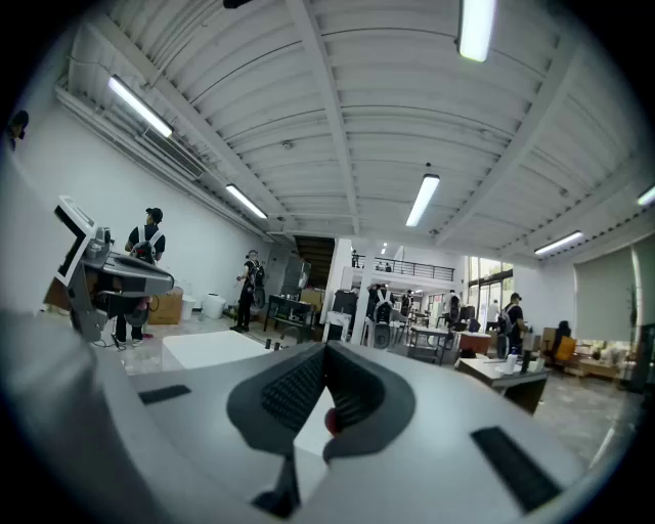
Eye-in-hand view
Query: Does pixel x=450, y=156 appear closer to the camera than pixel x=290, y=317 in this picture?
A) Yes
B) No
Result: A
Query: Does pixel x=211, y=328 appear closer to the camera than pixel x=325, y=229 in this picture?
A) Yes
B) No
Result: A
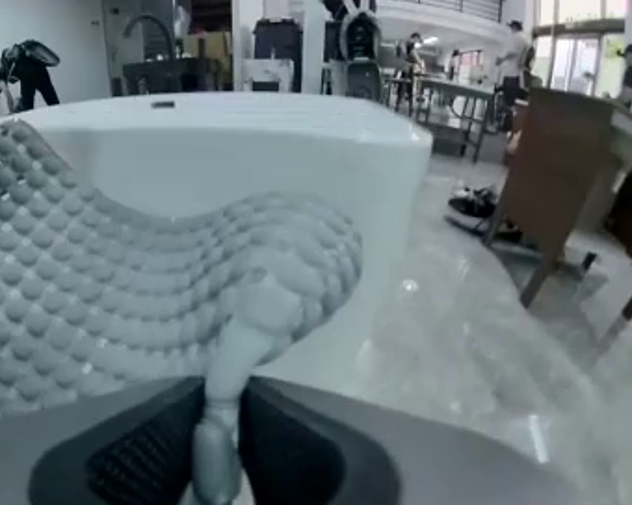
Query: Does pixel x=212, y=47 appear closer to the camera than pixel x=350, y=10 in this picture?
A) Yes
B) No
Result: B
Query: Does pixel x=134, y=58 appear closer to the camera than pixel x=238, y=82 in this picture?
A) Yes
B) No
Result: B
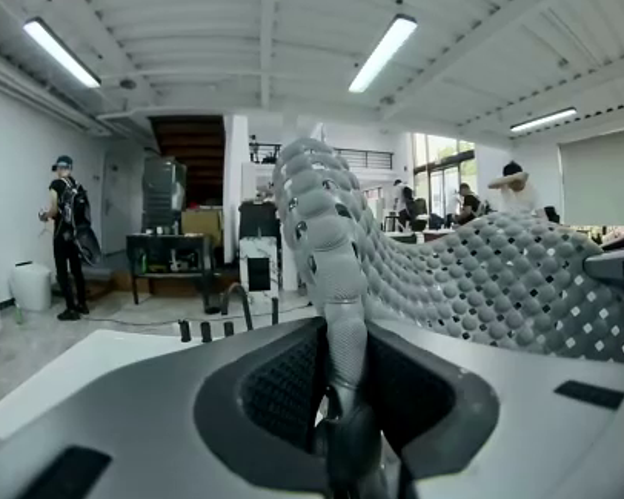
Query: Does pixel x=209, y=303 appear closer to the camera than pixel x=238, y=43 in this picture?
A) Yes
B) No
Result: B
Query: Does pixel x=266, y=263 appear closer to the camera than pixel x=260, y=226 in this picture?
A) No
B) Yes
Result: B
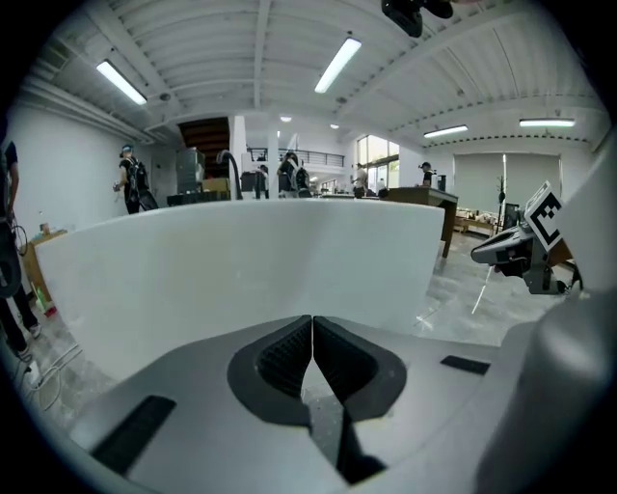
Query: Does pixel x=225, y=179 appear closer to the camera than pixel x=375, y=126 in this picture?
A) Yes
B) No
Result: A
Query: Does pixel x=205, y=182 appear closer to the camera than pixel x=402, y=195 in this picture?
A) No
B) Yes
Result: A
